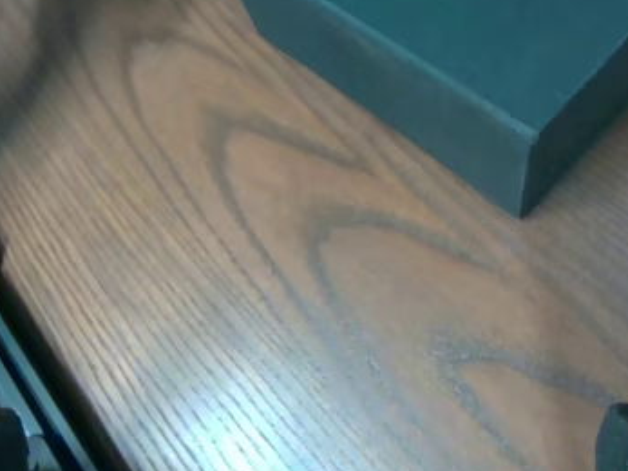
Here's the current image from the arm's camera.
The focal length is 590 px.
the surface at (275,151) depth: 34.6 centimetres
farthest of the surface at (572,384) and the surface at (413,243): The surface at (413,243)
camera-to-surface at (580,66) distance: 22.3 centimetres
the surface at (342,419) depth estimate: 28.3 centimetres
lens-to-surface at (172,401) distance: 30.9 centimetres
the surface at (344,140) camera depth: 33.6 centimetres
